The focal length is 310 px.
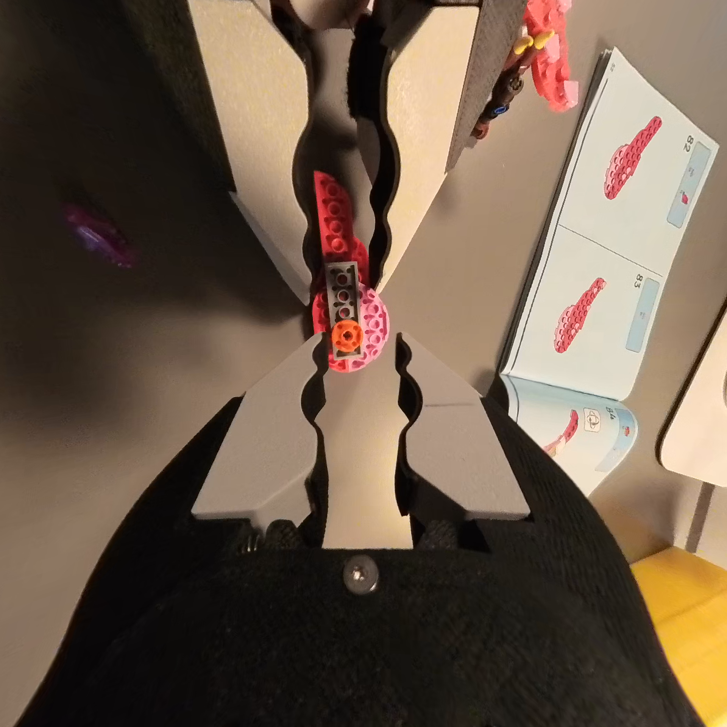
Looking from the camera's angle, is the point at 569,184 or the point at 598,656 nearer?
the point at 598,656

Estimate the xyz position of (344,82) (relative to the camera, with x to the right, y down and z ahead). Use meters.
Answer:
(-0.009, -0.131, 0.142)

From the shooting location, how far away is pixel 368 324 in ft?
0.532

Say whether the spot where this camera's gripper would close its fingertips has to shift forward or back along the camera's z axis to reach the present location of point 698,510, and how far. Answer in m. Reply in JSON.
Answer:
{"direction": "forward", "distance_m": 0.175}

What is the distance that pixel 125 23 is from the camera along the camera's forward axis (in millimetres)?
116

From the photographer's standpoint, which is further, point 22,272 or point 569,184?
point 569,184

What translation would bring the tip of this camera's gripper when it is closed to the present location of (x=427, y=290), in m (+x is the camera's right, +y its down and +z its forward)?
(0.037, -0.029, 0.024)

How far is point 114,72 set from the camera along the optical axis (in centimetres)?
11.8

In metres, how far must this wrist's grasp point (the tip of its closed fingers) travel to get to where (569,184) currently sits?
0.164

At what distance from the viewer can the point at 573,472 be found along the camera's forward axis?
23.2 cm

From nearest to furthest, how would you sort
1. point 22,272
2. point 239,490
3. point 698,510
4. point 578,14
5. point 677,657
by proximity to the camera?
point 239,490 < point 22,272 < point 578,14 < point 677,657 < point 698,510

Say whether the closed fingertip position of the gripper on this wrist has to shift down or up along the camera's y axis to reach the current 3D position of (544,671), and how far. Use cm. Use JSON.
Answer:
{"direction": "down", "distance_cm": 5.4}

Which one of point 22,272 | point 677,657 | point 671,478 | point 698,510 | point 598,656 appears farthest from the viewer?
point 698,510

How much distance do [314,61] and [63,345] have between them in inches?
6.54

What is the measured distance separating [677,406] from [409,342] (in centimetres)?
31.0

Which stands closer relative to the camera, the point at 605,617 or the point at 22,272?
the point at 605,617

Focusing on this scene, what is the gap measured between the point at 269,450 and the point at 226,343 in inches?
3.60

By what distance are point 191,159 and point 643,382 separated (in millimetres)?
346

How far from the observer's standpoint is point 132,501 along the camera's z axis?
0.153 metres

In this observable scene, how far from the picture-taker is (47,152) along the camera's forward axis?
0.117 meters

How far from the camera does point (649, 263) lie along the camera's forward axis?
0.225 metres

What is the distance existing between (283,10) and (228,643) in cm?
15.4

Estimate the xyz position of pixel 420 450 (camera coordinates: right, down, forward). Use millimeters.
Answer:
(14, 22, 77)

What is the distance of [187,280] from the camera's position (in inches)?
5.51

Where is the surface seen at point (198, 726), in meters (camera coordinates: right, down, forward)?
(-0.020, 0.044, 0.037)

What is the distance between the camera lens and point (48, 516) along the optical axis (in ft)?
0.468

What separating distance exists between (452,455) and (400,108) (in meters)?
0.101
